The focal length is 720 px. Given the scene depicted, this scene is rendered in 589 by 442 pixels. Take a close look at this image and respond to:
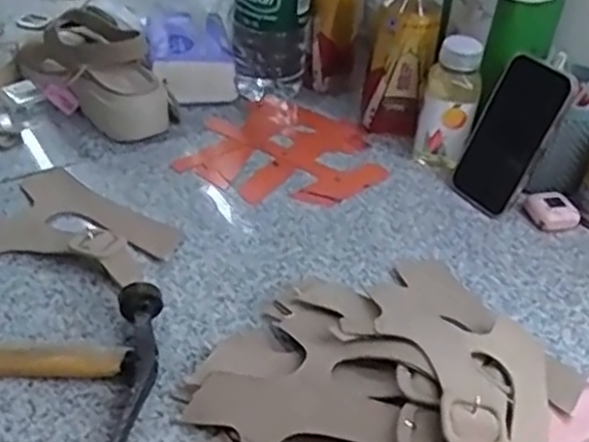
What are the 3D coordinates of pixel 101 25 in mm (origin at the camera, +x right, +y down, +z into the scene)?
(-224, -227, 826)

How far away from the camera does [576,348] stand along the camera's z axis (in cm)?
57.8

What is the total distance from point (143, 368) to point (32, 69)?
48.7 cm

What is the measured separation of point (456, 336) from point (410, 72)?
33.4 cm

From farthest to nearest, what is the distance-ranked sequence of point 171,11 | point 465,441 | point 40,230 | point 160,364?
point 171,11, point 40,230, point 160,364, point 465,441

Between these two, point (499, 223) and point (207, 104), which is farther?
point (207, 104)

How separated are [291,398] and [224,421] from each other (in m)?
0.05

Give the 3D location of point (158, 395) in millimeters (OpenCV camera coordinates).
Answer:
(-97, 124, 510)

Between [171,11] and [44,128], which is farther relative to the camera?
[171,11]

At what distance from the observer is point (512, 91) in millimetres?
684

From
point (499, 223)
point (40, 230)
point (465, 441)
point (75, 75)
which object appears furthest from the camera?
point (75, 75)

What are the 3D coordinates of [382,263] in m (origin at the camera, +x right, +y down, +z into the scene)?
(0.078, 0.038, 0.643)

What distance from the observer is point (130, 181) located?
0.71 m

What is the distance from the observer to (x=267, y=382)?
501 mm

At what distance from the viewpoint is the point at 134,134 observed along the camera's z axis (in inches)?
30.19

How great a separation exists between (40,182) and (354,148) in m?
0.33

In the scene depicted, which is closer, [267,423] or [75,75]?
[267,423]

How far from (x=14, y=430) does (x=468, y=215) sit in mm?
450

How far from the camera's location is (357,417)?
47.5 cm

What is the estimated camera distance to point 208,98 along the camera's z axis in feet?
2.75

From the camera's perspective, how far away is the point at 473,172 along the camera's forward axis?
2.340 ft

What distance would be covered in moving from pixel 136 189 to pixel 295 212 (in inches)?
6.16

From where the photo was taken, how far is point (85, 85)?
0.78m
